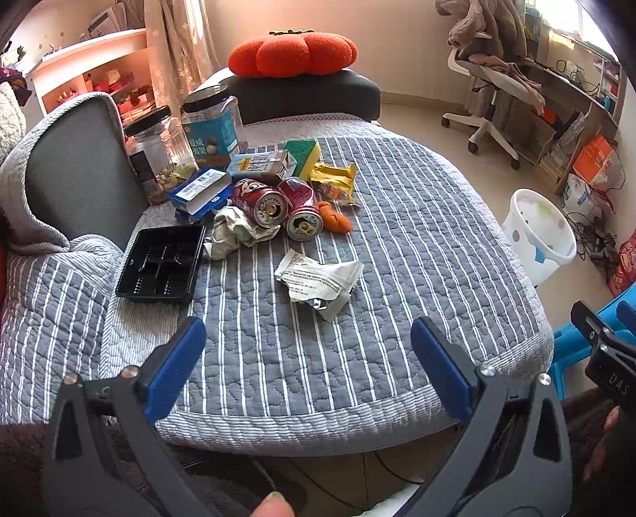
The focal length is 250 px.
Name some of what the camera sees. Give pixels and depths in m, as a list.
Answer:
- small orange scrap (336, 217): 0.340 m
- crumpled white wrapper (320, 278): 0.266 m
- blue box (201, 191): 0.342 m
- green-and-yellow sponge (304, 153): 0.383 m
- striped quilt (398, 247): 0.329 m
- yellow wrapper (334, 179): 0.398 m

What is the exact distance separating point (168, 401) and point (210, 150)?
44.9 centimetres

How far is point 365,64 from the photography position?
4.322ft

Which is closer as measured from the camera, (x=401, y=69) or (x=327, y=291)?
(x=327, y=291)

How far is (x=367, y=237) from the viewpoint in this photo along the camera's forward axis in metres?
0.34

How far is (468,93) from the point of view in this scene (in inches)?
53.55

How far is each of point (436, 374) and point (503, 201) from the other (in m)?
1.16

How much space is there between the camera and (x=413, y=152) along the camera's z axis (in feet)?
1.57

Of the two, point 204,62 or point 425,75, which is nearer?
point 204,62

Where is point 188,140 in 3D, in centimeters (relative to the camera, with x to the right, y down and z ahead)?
(-23.2, -21.8, 40.2)

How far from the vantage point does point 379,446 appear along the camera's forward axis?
0.22 meters

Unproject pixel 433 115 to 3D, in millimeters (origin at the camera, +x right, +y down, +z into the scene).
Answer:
(933, -1017, 1444)

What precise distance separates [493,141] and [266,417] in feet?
6.25

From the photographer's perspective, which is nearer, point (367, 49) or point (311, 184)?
point (311, 184)

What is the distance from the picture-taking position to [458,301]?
27.3 centimetres

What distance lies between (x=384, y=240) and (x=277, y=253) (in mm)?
153

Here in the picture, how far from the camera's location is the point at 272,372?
9.21 inches

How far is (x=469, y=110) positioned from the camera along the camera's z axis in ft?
4.63
